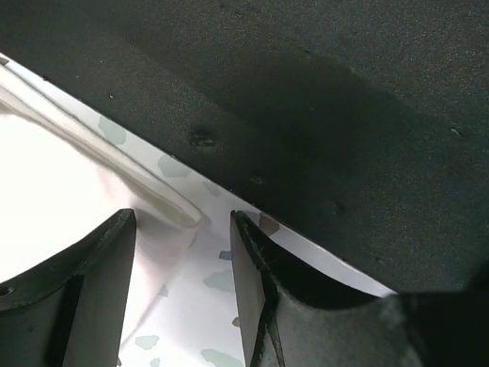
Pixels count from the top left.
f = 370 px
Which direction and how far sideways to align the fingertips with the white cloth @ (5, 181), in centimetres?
9.0 centimetres left.

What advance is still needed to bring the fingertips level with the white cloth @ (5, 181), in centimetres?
About 3.2 centimetres.

